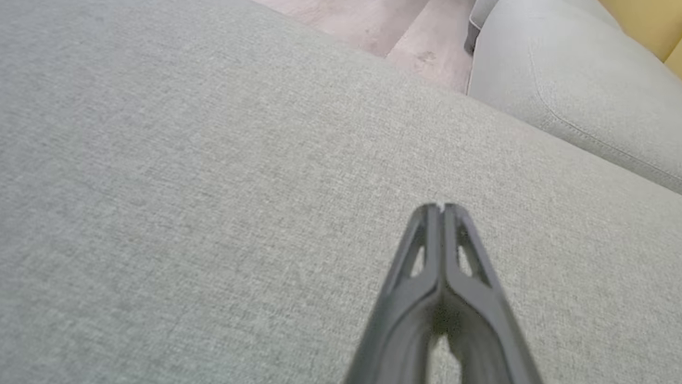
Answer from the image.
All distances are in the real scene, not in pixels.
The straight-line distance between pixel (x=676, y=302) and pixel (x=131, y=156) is 292 mm.
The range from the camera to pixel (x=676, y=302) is 230 mm.
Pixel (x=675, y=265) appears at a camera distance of 261 mm.
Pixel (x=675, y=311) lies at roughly 225 mm from the camera.
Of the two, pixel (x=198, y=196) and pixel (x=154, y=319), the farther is pixel (x=198, y=196).
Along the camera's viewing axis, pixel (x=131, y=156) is 210 mm out.
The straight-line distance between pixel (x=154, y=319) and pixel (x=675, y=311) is 256 mm.
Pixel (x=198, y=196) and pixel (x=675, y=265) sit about 285 mm from each other.
